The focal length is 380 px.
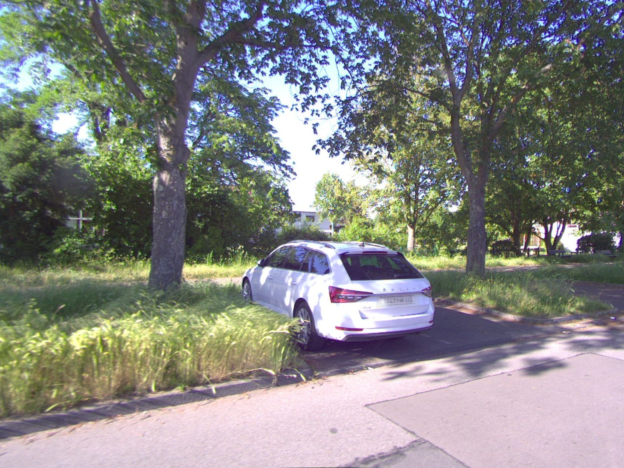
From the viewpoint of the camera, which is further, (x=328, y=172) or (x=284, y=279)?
(x=328, y=172)

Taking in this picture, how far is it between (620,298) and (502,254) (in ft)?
52.1

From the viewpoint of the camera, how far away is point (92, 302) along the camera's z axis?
6.06m

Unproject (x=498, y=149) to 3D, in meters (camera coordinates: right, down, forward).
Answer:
(4.70, -2.03, 9.45)

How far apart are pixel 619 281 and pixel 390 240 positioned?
414 inches

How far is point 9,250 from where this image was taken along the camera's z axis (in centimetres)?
1316

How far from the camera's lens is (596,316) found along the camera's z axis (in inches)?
304

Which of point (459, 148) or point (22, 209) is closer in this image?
point (459, 148)

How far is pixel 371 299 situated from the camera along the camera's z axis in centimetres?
486

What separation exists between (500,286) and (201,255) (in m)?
11.1

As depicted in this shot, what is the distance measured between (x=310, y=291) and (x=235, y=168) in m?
27.5

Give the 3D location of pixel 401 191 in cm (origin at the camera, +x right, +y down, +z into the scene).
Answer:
(479, -217, 2022)

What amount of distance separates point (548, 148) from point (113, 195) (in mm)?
15783

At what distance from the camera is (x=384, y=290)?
4.92 m

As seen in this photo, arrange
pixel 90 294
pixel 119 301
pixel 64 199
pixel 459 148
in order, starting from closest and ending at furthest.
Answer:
pixel 119 301
pixel 90 294
pixel 459 148
pixel 64 199

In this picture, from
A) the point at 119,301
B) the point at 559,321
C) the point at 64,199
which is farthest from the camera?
the point at 64,199

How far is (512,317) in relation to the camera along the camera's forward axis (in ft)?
24.7

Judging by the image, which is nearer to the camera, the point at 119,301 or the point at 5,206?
the point at 119,301

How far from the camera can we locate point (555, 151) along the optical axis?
39.5ft

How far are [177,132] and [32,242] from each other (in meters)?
10.1

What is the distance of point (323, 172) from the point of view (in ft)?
231

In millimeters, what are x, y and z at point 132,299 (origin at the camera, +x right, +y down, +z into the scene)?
(-2603, 923, 5723)

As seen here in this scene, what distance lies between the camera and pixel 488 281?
376 inches
